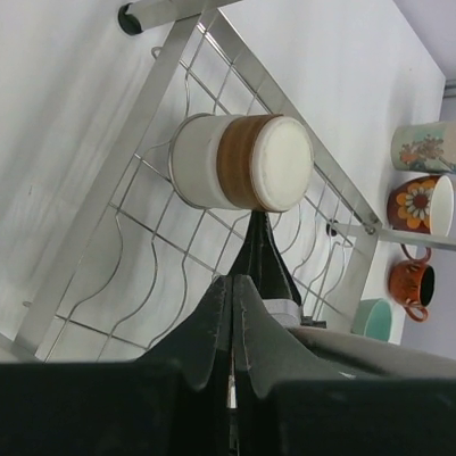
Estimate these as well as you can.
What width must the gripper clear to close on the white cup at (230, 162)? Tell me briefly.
Just about 65 mm.
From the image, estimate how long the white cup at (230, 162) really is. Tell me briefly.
Roughly 107 mm at its longest.
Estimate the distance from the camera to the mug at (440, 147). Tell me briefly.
About 672 mm from the camera.
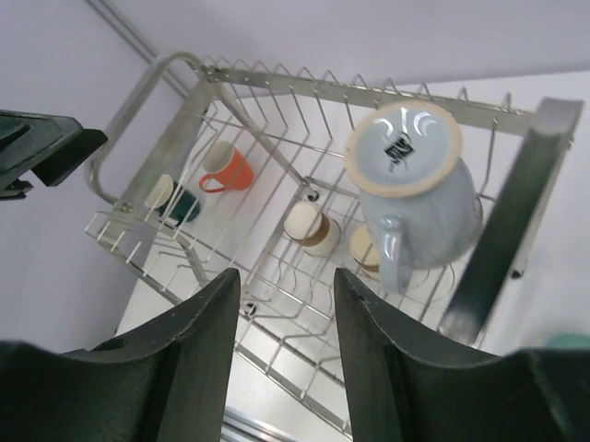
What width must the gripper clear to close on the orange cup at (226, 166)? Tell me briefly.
Just about 99 mm.
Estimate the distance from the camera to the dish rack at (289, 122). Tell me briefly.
About 861 mm from the camera.
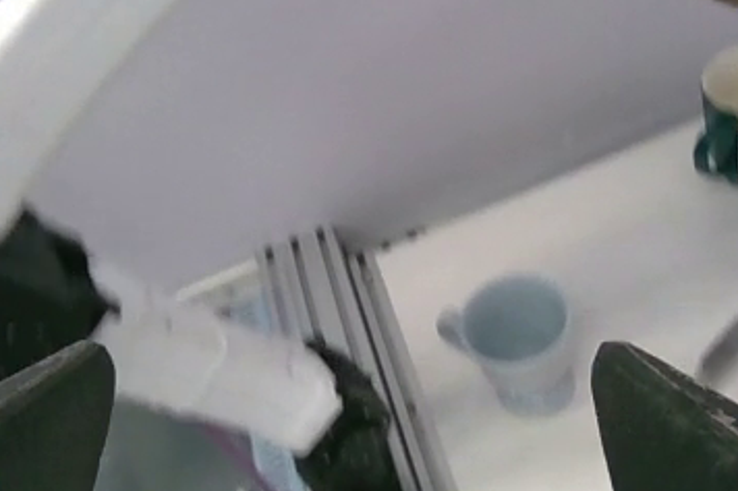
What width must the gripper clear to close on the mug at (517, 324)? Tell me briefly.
Just about 116 mm.
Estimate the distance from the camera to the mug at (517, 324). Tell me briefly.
About 657 mm from the camera.
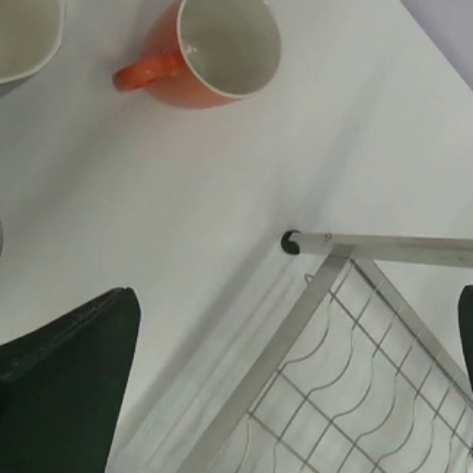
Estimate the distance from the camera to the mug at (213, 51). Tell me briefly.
About 454 mm from the camera.
